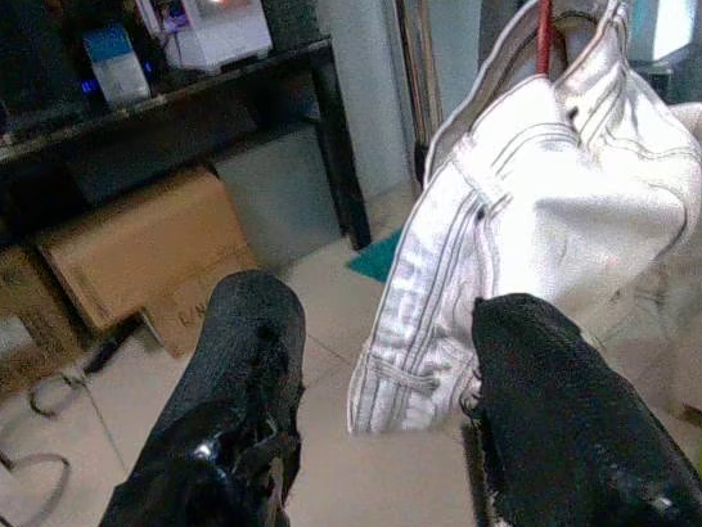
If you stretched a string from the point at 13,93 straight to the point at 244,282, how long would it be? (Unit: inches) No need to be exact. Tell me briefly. From the point at 13,93 to the point at 244,282 it is 47 in.
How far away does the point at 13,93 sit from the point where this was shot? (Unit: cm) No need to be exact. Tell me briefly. The camera sees the point at 13,93 at a depth of 102 cm.
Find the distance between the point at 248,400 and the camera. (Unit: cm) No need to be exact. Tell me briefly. Measured from the camera, the point at 248,400 is 6 cm away.
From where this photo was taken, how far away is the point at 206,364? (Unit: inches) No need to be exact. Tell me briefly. Seen from the camera, the point at 206,364 lies at a depth of 3 in.
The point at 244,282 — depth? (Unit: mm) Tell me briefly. The distance from the camera to the point at 244,282 is 90 mm.
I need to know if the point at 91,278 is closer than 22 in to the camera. no
